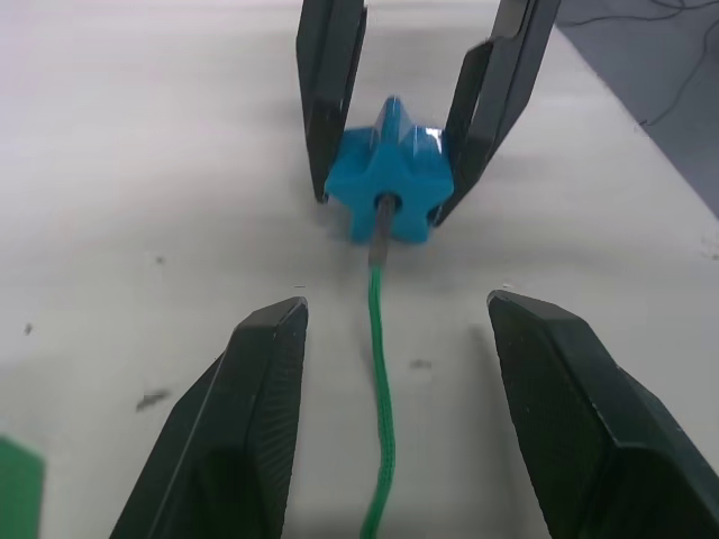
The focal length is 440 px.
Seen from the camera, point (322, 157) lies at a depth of 11.9 cm.
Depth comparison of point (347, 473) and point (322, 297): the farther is point (322, 297).
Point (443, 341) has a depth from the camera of 10.8 cm.
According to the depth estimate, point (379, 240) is 11.8 cm from the camera.
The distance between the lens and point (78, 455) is 9.1 cm.
